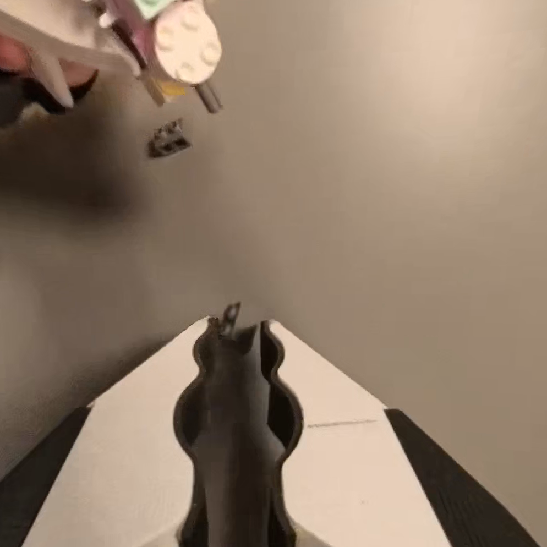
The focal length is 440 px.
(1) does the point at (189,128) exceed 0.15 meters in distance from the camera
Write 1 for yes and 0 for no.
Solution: 1
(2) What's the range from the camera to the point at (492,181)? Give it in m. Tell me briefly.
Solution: The camera is 0.159 meters from the point at (492,181).
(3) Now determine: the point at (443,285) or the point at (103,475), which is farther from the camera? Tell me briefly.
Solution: That's the point at (443,285).
